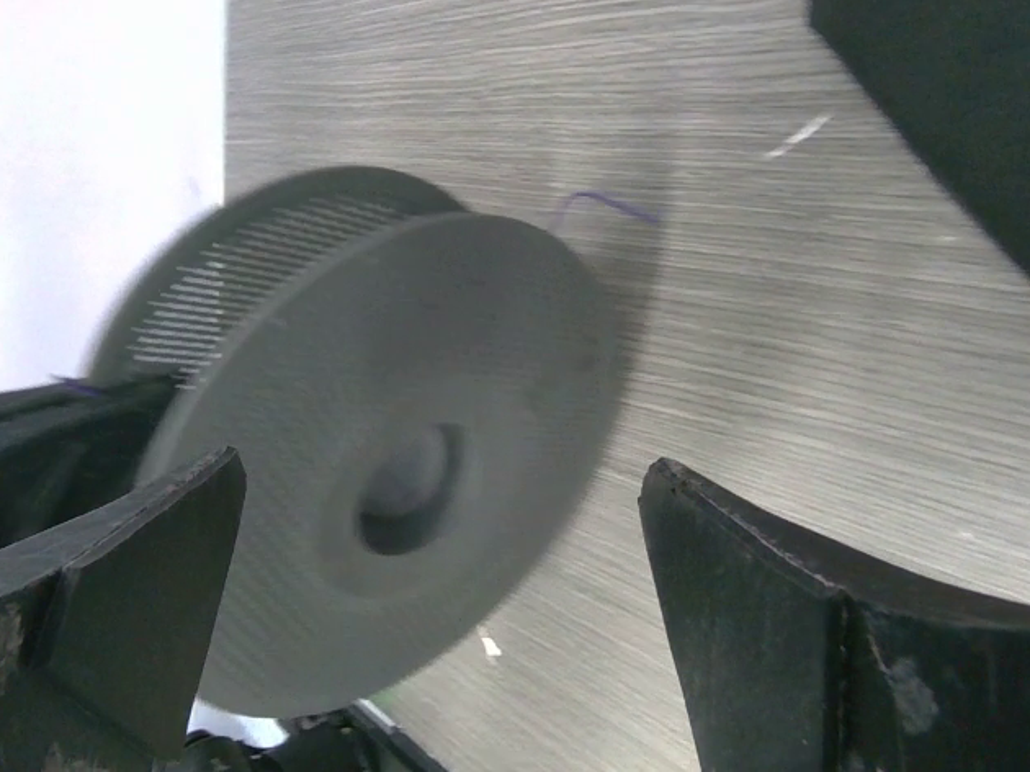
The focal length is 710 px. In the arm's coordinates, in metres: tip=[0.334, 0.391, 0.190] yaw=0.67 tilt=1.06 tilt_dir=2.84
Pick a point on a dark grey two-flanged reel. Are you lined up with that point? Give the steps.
Dark grey two-flanged reel: pixel (381, 323)
Where the gripper would land if it went straight down: (766, 412)
Error right in the image ~ -0.050 m
Error up in the image ~ 0.033 m
Image right, in the arm's axes = (cos(yaw), sin(yaw)) = (cos(0.67), sin(0.67)) = (0.784, 0.621)
Image up, in the arm's axes = (-sin(yaw), cos(yaw)) = (-0.621, 0.784)
Move = error right * image right + error up * image up = -0.050 * (0.784, 0.621) + 0.033 * (-0.621, 0.784) = (-0.060, -0.005) m
Target = tip + move = (0.334, 0.391) + (-0.060, -0.005) = (0.274, 0.386) m
Length of the move = sqrt((-0.060)**2 + (-0.005)**2) = 0.060 m
Lined up (within 0.02 m)? 0.060 >= 0.02, so no
